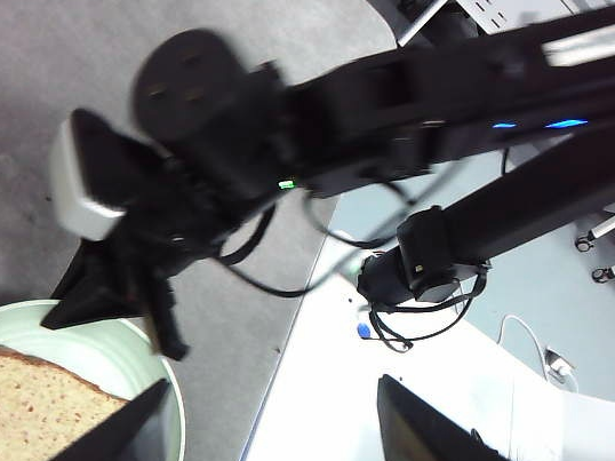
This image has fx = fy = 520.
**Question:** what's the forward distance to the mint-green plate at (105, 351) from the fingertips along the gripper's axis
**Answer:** 26.3 cm

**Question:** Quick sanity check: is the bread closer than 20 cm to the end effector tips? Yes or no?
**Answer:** no

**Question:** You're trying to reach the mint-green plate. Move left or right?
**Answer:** left

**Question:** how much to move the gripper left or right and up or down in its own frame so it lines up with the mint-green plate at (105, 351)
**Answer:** left by 13.8 cm, down by 14.1 cm

